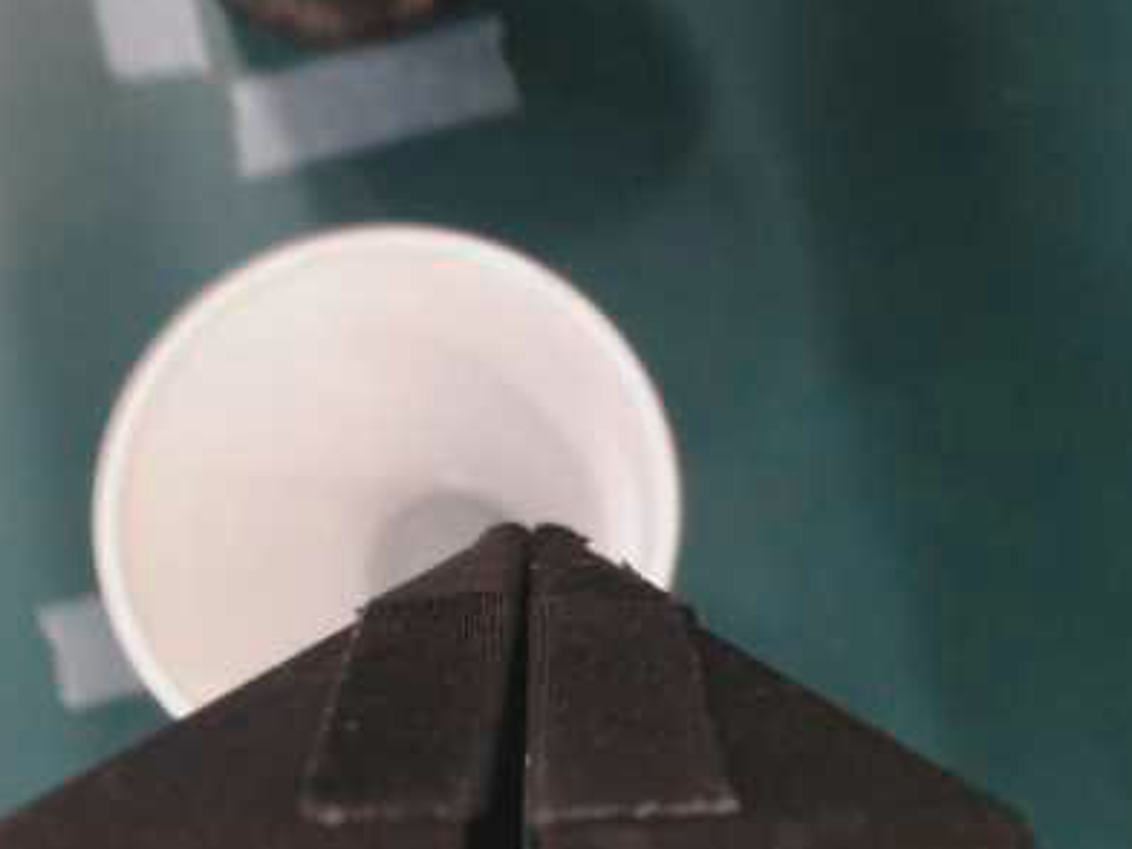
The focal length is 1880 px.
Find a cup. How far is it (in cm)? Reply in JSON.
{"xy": [342, 446], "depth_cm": 30.6}
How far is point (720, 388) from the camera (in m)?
0.331
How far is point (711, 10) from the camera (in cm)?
34.3
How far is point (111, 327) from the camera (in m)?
0.338
